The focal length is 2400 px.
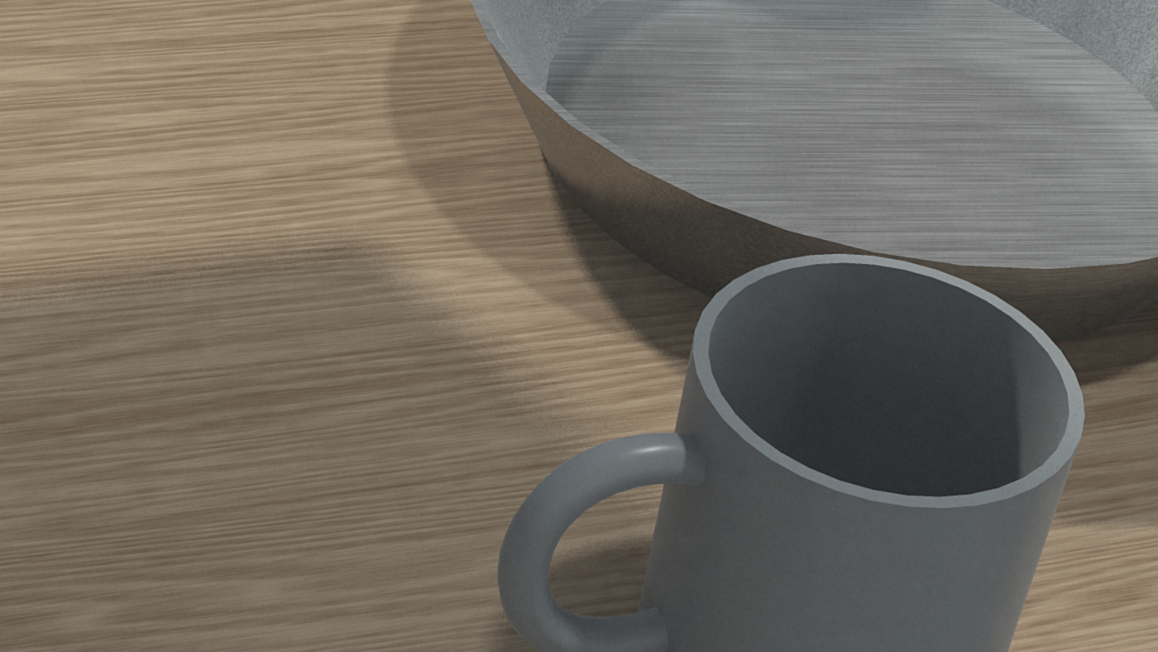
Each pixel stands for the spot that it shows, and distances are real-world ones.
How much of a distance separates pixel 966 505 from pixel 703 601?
0.060 metres

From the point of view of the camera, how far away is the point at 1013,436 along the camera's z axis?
490 mm

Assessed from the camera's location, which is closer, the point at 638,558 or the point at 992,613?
the point at 992,613

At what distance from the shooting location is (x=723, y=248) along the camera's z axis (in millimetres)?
586

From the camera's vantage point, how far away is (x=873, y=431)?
516 millimetres

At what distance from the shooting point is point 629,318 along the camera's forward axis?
0.603 metres

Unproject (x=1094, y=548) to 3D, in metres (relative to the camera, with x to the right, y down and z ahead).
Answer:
(0.120, 0.052, 0.557)

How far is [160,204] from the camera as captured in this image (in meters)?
0.615

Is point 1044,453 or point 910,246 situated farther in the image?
point 910,246

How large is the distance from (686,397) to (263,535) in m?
0.114

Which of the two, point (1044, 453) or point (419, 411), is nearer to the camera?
point (1044, 453)

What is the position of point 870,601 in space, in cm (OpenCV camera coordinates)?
(5.4, 5.1, 44.7)

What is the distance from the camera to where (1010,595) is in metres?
0.463

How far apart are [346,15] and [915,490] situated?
0.857 ft

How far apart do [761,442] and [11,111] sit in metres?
0.282

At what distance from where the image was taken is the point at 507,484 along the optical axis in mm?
548

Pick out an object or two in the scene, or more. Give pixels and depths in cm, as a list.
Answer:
- mug (846, 411): 51.4 cm

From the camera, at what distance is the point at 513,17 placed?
664 millimetres
